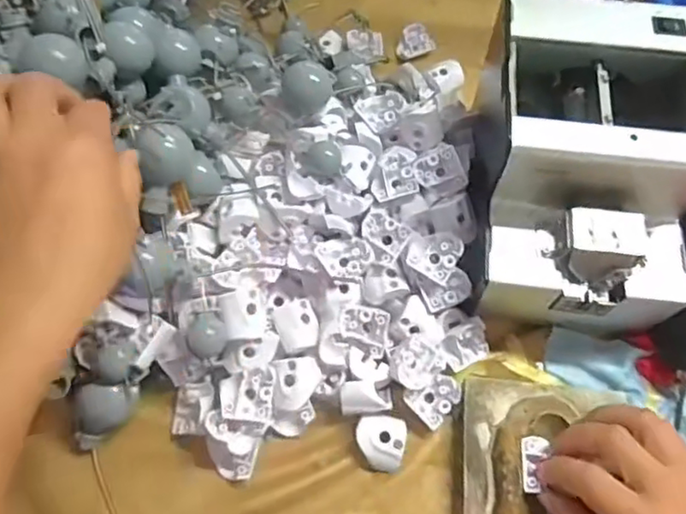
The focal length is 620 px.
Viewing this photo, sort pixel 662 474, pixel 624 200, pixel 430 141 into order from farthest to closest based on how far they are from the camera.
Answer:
pixel 430 141
pixel 624 200
pixel 662 474

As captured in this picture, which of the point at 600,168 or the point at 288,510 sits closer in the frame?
the point at 600,168

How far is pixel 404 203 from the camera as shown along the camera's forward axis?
1.396 ft

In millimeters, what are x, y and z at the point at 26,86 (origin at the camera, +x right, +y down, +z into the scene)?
(-150, -82, 291)

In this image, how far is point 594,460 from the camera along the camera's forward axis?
14.24 inches

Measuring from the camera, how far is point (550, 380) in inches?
16.68

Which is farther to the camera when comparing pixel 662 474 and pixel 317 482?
pixel 317 482

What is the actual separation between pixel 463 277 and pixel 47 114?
0.859ft

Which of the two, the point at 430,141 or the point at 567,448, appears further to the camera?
the point at 430,141

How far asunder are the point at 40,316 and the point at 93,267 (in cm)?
3.0

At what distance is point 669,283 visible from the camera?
1.248 ft

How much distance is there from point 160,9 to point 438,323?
0.339 metres

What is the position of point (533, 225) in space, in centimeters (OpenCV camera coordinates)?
(12.1, -2.2, 38.4)

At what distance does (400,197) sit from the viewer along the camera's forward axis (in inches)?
16.74

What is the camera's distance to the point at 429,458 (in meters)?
0.415

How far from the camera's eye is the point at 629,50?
369 millimetres

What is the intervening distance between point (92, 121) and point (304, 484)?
254mm

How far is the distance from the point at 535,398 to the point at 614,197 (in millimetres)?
137

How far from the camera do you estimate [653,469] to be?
0.345m

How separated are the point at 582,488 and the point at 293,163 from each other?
25.7cm

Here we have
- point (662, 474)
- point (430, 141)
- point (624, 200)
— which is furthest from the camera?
point (430, 141)

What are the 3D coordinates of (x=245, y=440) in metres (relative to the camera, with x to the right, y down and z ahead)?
(-0.059, 0.110, 0.403)

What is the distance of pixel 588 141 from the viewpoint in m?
0.338
